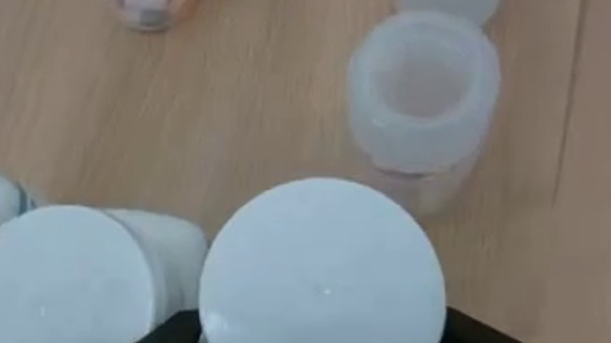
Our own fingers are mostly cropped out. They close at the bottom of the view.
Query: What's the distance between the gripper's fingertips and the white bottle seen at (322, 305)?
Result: 1.4 centimeters
